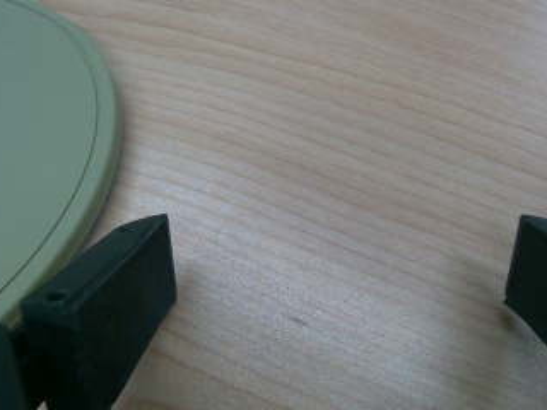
[request] Verify: the spot at pixel (537, 342) has smaller depth from the camera than the spot at pixel (330, 99). (yes/no)
[reply] Yes.
[request] Verify: the spot at pixel (332, 52) has smaller depth from the camera than the spot at pixel (166, 202). (yes/no)
[reply] No.
[request] Verify: the spot at pixel (380, 98) has smaller depth from the camera than the spot at pixel (515, 282). (yes/no)
[reply] No.
